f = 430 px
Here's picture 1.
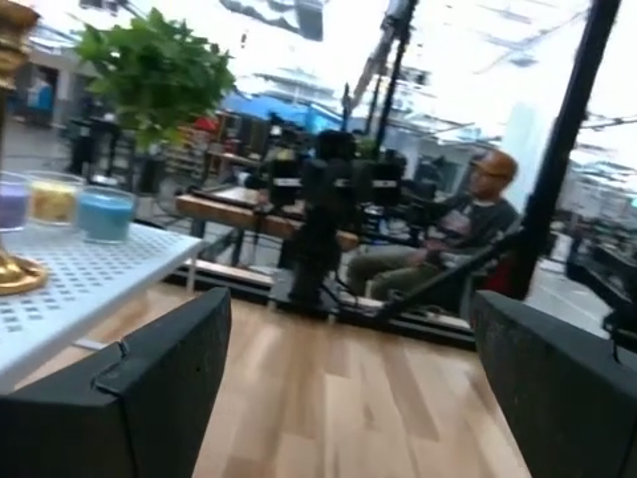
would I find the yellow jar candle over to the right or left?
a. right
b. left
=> b
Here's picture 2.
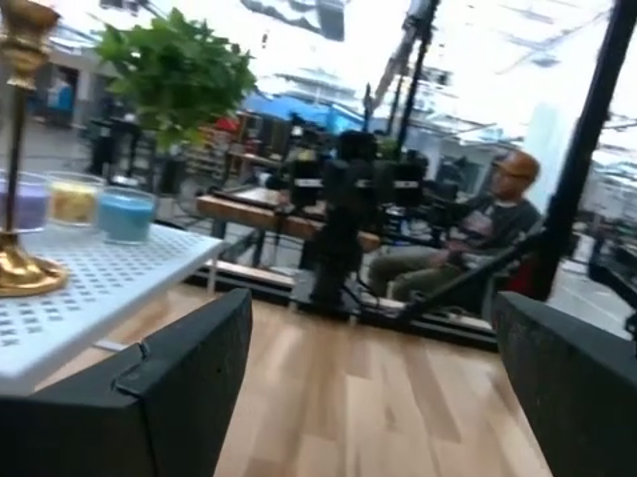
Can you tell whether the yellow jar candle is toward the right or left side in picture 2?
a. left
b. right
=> a
